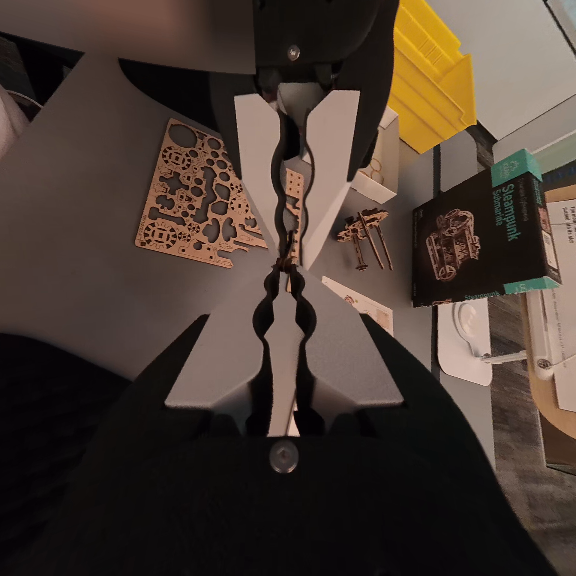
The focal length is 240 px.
Of the punched-out wooden sheet at [193, 199] and the black kit box at [486, 237], is the latter farther from the camera? Write 1 for yes and 0 for no. -> 1
How far from the punched-out wooden sheet at [193, 199] is the black kit box at [486, 237] in mm? Number only. -> 390
Estimate how far the point at [31, 331] lies from the point at [517, 14] in the physical scene. Measure in mm. Number only. -> 3414
what depth is the point at [363, 48] at
Measure in mm. Number only. -> 110
